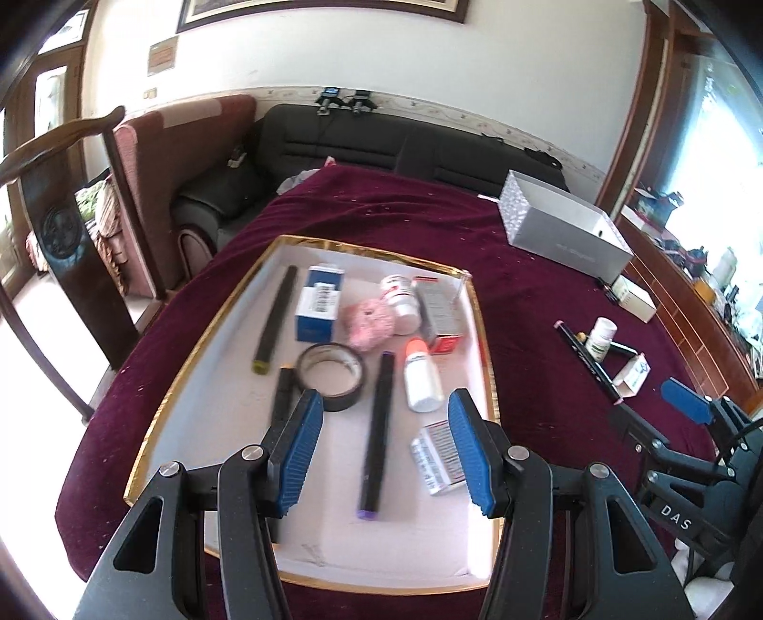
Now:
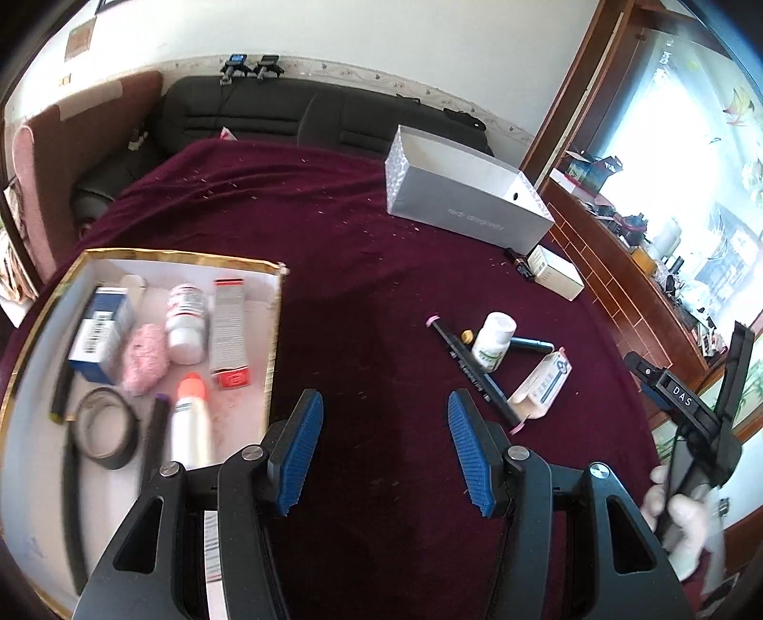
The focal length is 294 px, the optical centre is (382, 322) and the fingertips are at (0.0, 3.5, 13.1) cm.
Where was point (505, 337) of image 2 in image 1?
[610, 335]
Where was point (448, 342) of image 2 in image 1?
[570, 338]
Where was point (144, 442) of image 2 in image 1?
[373, 387]
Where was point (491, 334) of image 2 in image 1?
[600, 332]
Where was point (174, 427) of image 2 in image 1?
[407, 375]
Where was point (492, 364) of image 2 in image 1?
[600, 356]
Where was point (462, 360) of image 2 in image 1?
[581, 351]
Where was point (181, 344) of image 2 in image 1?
[409, 315]
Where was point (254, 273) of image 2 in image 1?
[443, 275]
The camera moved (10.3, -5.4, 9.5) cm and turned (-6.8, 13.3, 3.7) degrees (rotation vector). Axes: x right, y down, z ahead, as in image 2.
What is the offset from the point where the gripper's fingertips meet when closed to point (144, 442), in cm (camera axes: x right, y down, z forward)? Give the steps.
Same point in image 1: (373, 387)
Lens distortion: too large to triangulate
Estimated depth ≈ 13.8 cm
Right of the camera ≈ -16.3 cm
Down from the camera ≈ 8.2 cm
Offset = (right, down, depth) − fingertips = (-16.3, 8.2, 13.8) − (0.0, 3.5, 13.1) = (-16.3, 4.7, 0.7) cm
Is that point where the fingertips would close? no
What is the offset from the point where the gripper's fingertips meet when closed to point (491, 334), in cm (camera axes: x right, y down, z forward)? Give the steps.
Same point in image 1: (600, 332)
Lens distortion: noticeable, but triangulation still works here
Corrected for the turn = (600, 332) rotated by (6.8, -13.3, -3.7) degrees = (508, 287)
Shift in y = 287 − 334 = -47 px
Pixels from centre = 287 − 322 = -35 px
Depth = (focal length × move down − pixels from centre × move ahead) / shift = (294 × (-5.4) − (-35) × 9.5) / (-47) = (-1587.6 − (-332.5)) / (-47) = -1255.1 / (-47) = 26.7 cm
Right of the camera ≈ 10.4 cm
Down from the camera ≈ 1.2 cm
Offset = (right, down, depth) − fingertips = (10.4, 1.2, 26.7) − (0.0, 3.5, 13.1) = (10.4, -2.3, 13.6) cm
Is that point where the fingertips would close? no
